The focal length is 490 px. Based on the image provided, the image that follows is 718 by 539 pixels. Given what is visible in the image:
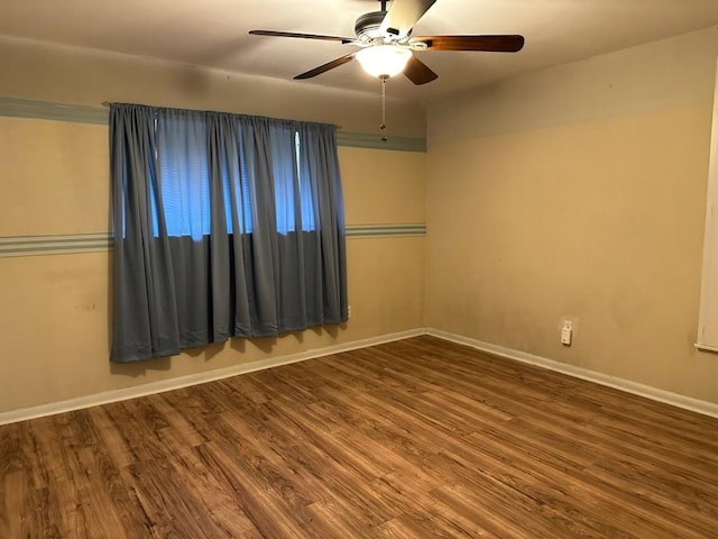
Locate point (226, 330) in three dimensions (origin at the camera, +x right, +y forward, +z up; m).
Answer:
(-1.06, 3.90, -0.49)

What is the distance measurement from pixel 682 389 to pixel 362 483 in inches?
91.6

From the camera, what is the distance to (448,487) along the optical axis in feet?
7.80

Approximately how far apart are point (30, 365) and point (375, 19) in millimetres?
3003

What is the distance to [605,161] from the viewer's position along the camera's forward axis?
359 centimetres

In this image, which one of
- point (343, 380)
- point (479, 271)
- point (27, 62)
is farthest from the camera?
point (479, 271)

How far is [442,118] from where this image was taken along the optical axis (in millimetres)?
4867

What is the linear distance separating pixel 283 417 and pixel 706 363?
2.76 meters

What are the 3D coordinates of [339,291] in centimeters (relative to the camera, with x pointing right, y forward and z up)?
(-18, 450, -20)

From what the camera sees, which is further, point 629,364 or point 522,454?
point 629,364

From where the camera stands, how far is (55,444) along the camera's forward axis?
2.85m

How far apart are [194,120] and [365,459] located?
268 centimetres

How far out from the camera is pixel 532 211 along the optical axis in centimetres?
411

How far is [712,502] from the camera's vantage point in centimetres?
222

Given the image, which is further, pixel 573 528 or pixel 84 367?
pixel 84 367

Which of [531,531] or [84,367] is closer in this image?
[531,531]

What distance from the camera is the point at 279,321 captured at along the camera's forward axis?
13.8 feet

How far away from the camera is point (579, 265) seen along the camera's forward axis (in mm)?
3799

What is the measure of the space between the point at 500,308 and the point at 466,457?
2.01 meters

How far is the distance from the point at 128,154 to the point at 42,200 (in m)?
0.62

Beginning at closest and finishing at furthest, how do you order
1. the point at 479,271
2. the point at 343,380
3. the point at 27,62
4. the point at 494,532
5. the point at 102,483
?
the point at 494,532
the point at 102,483
the point at 27,62
the point at 343,380
the point at 479,271

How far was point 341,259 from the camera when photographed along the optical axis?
14.7ft

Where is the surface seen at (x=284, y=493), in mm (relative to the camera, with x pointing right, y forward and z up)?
(-356, 2342, -1069)
